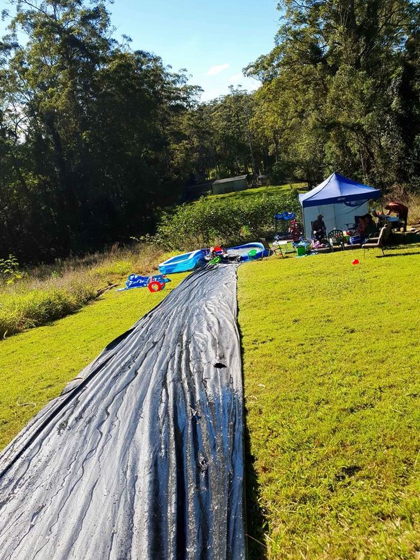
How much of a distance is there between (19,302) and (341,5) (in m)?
21.0

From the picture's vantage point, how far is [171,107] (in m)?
41.2

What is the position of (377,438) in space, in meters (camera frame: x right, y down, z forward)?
(1.35, 1.28, 3.16)

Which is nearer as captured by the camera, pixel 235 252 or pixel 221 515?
pixel 221 515

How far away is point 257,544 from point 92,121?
98.3 feet

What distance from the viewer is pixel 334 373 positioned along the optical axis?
14.1 ft

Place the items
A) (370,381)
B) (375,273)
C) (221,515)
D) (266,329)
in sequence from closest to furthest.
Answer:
(221,515), (370,381), (266,329), (375,273)

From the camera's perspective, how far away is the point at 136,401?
4.36 meters

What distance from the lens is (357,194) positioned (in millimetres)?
12605

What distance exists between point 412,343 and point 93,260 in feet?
54.2

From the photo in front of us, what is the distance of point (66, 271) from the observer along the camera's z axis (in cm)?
1632

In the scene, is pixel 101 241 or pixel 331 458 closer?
pixel 331 458

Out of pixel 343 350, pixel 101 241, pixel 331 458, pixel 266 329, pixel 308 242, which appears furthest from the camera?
pixel 101 241

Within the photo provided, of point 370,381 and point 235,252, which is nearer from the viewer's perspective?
point 370,381

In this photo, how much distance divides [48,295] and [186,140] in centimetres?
3844

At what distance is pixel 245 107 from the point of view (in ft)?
181

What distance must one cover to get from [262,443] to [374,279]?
566 cm

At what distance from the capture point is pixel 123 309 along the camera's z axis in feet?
30.9

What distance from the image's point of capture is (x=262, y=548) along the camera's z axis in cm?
240

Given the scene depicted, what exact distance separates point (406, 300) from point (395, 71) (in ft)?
58.5

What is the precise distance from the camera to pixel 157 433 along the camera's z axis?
12.0 feet

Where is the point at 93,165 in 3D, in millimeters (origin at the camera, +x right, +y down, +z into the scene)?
(-8697, -8530, 28584)

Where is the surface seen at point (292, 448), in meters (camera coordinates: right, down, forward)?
(0.68, 1.40, 3.21)
